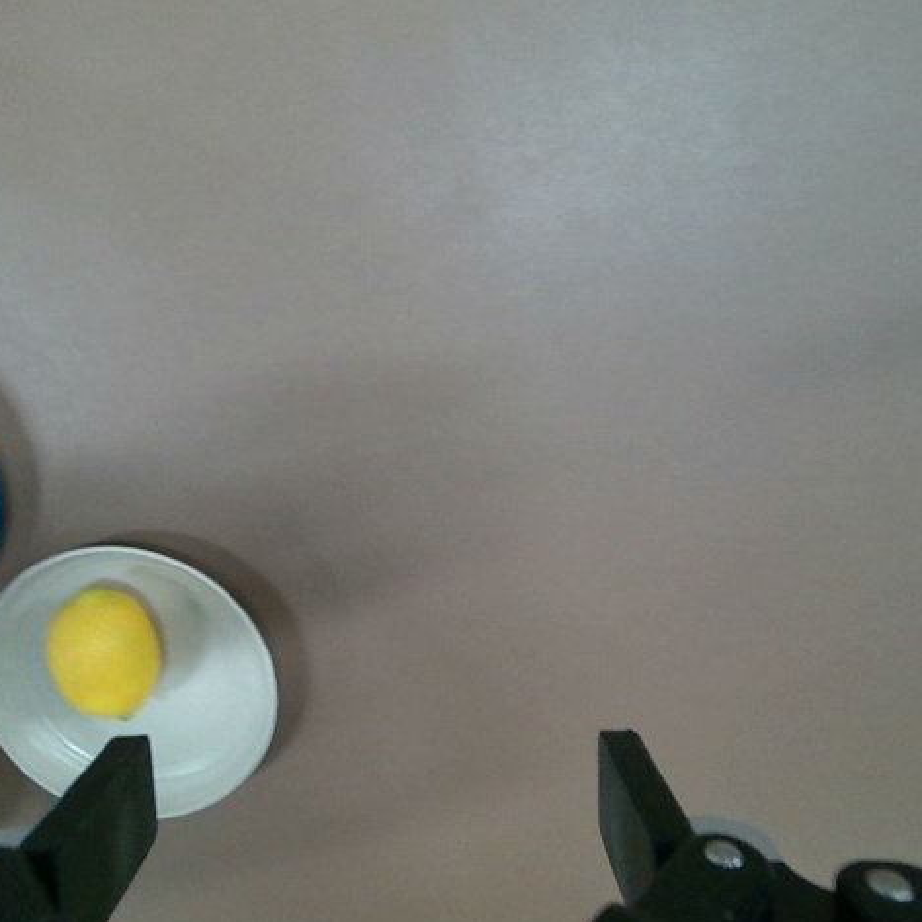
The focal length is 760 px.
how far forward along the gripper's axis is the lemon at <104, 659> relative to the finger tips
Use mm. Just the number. 280
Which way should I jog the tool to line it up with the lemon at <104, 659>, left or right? left
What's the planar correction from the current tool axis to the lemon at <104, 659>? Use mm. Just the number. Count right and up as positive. (-181, -87)
